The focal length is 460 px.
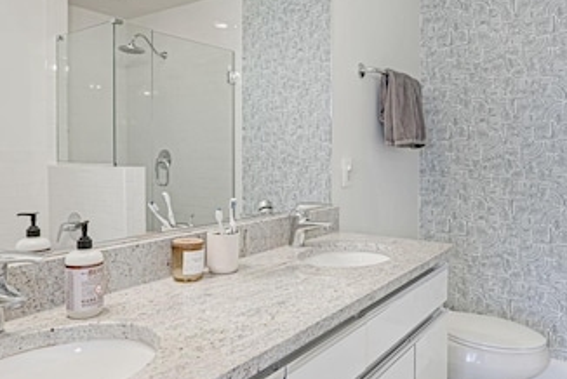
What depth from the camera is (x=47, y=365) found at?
87cm

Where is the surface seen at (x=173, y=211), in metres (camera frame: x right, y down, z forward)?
(-0.31, 0.06, 1.39)

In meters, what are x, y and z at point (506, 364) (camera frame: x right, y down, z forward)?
(0.94, 0.73, 1.92)

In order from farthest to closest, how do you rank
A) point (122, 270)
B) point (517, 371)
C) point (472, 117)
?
point (472, 117) → point (517, 371) → point (122, 270)

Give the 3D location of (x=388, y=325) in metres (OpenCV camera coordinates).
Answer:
(0.29, 0.36, 1.24)

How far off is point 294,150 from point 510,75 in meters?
1.36

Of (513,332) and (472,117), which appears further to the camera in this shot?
(472,117)

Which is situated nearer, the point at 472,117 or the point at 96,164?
the point at 96,164

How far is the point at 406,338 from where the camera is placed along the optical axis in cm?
136

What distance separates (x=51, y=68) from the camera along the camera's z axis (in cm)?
106

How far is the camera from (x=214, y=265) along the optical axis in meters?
1.32

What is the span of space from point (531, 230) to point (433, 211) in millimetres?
522

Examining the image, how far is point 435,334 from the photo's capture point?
1536mm

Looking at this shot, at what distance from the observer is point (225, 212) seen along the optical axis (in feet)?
5.25

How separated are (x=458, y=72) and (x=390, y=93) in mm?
617

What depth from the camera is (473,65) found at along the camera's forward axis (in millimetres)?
2451

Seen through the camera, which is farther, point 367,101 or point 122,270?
point 367,101

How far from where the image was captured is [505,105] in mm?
2371

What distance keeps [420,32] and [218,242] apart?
1940 mm

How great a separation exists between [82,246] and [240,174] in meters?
0.72

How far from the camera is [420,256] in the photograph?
59.3 inches

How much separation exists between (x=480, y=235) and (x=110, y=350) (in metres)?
2.13

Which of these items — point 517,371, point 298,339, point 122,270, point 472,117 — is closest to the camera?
point 298,339
